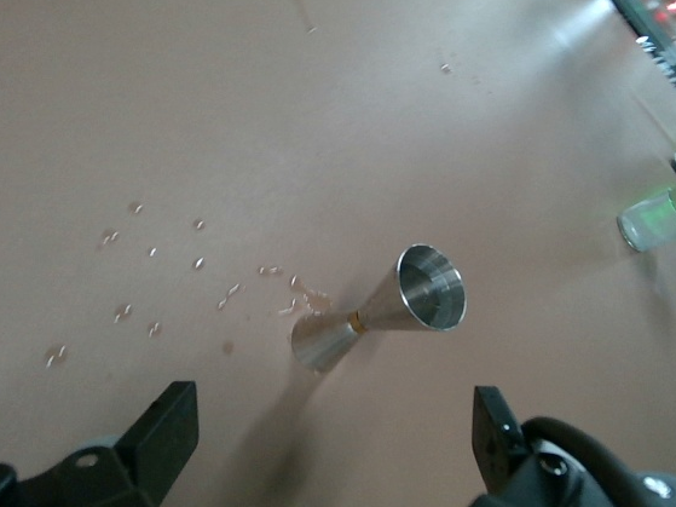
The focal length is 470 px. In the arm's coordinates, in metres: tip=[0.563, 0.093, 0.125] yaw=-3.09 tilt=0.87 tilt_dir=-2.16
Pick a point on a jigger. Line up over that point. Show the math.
Jigger: pixel (379, 310)
Going straight down, the gripper lands at: (211, 453)
Gap right in the picture ~ 0.062 m
Gap up in the picture ~ 0.071 m
Picture right, in the arm's axes = (cos(yaw), sin(yaw)) = (cos(-3.09), sin(-3.09)) = (-0.999, -0.052)
Picture up, in the arm's axes = (-sin(yaw), cos(yaw)) = (0.052, -0.999)
Move = gap right * picture right + gap up * picture up = 0.062 * (-0.999, -0.052) + 0.071 * (0.052, -0.999) = (-0.058, -0.074) m
New position = tip + move = (0.563, 0.093) + (-0.058, -0.074) = (0.505, 0.019) m
Length of the move = sqrt((-0.058)**2 + (-0.074)**2) = 0.094 m
Lined up to begin with (within 0.02 m)? 0.094 >= 0.02, so no
